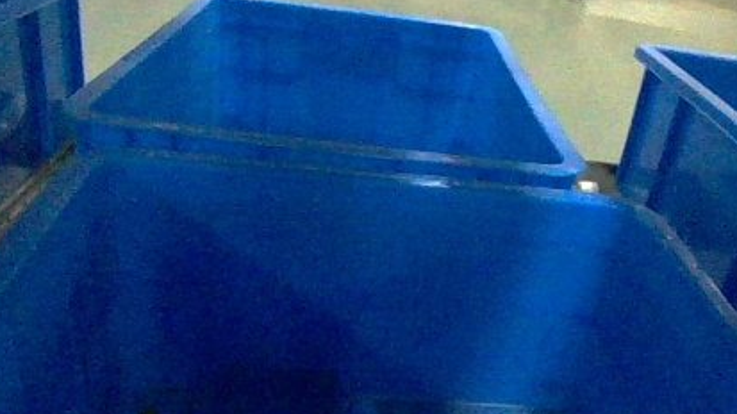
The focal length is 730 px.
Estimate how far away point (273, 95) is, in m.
0.825
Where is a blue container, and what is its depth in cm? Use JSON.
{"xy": [245, 79], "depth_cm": 81.5}
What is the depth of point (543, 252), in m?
0.435
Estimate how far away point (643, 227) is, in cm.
40.7
